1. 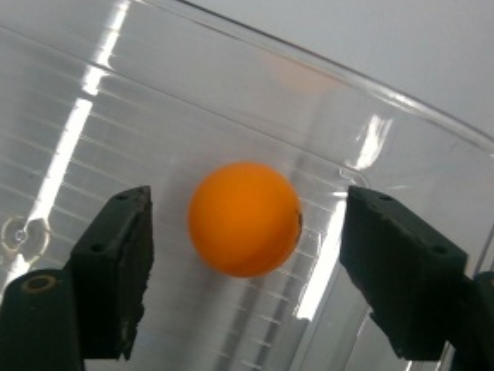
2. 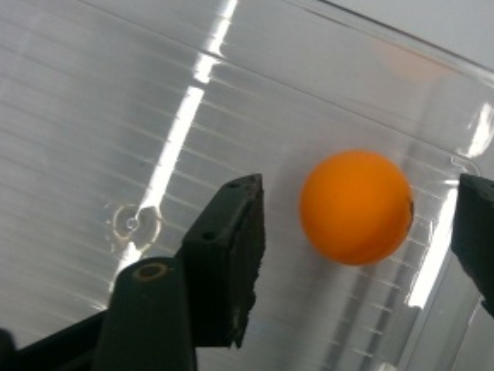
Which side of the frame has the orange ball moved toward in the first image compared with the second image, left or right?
left
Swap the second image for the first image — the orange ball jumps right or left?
left
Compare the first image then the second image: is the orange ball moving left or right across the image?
right
